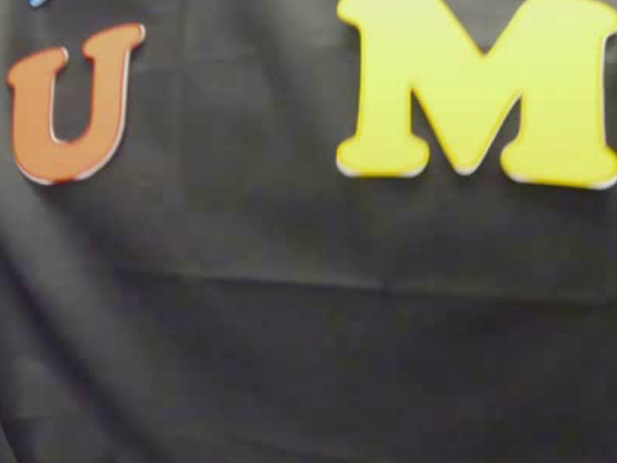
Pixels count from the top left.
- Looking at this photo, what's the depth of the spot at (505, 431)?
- ~0.644 meters.
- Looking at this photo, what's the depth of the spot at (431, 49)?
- ~0.611 meters.
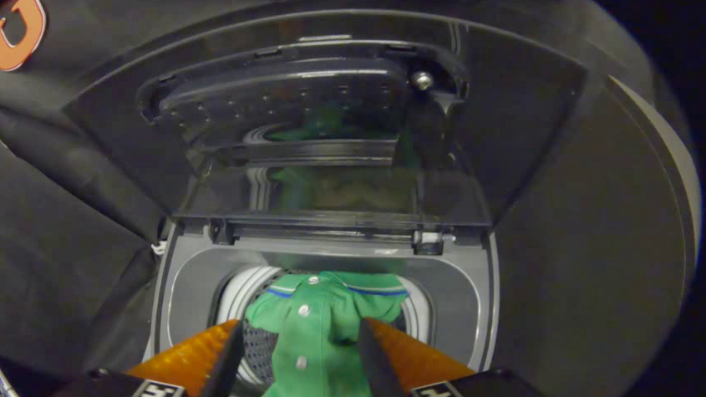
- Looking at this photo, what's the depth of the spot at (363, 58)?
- ~0.105 meters.
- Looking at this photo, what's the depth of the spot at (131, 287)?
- ~0.830 meters.
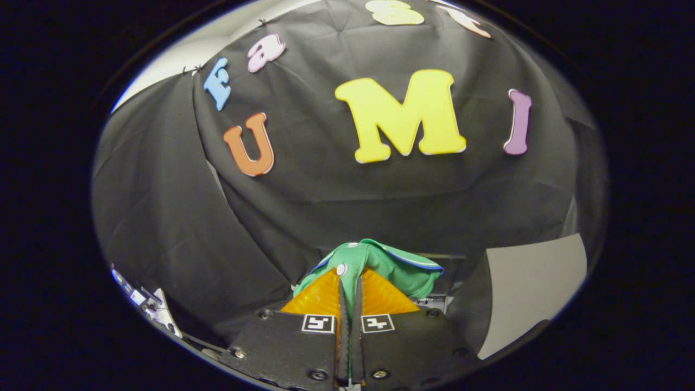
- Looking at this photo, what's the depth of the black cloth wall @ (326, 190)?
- ~0.685 meters.
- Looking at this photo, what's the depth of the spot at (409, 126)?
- ~0.467 meters.
